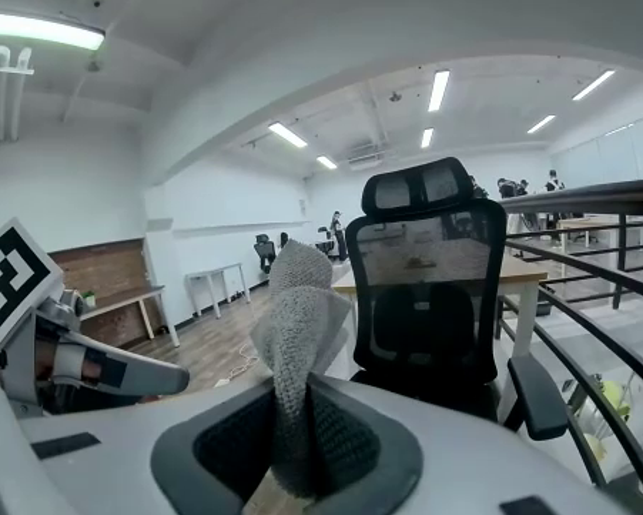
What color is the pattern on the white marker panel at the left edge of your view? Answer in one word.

Black

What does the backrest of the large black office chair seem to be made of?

The backrest seems to be made of black mesh stretched over a frame.

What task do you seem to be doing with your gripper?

I seem to be holding up a grey piece of cloth between my gripper's fingers near an office chair.

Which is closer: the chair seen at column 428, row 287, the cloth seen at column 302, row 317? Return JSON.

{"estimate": "cloth"}

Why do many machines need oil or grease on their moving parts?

Oil or grease reduces friction, so the parts move smoothly and wear out more slowly.

